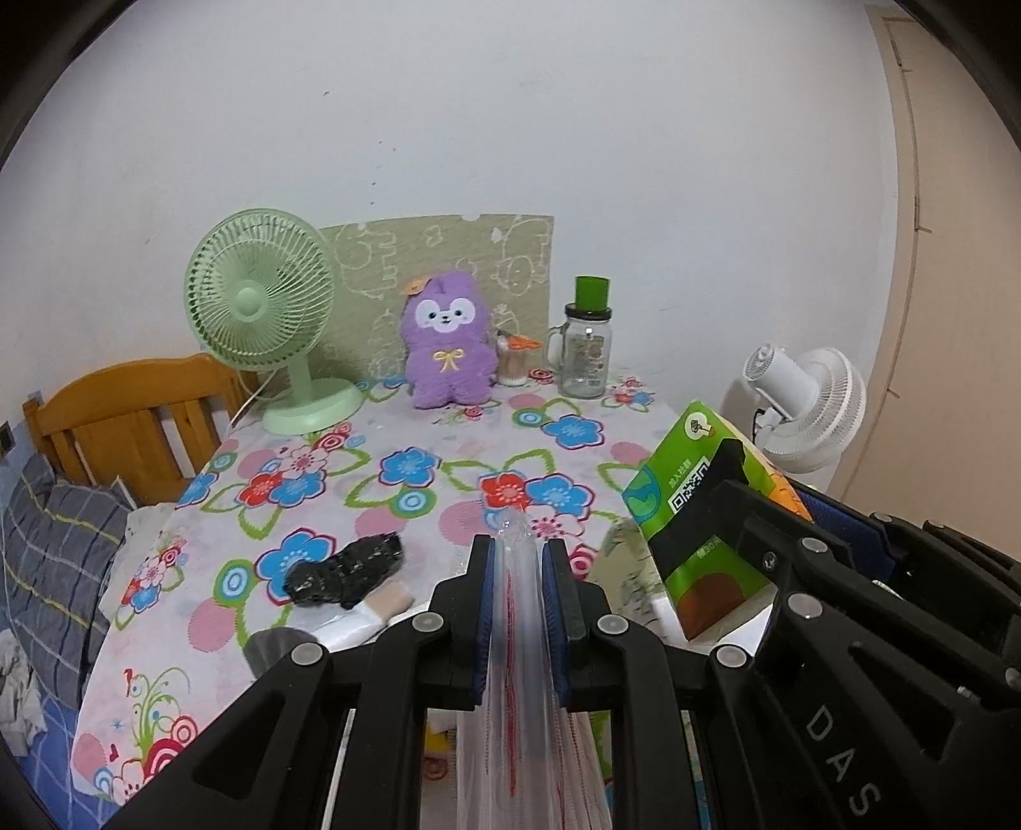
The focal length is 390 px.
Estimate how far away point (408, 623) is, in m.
0.08
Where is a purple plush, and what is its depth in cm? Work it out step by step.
Pixel: (452, 361)
Edge pixels: (407, 344), (486, 335)
Size in the image = √((486 − 407)² + (344 − 335)²) = 80 px
Physical size ≈ 12.1 cm
Distance from the camera = focal length × physical size ÷ size in the image = 390 × 12.1 ÷ 80 = 59.0 cm
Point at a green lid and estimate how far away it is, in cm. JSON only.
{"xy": [590, 289], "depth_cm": 52.9}
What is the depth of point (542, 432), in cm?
51.6
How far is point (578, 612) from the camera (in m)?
0.08
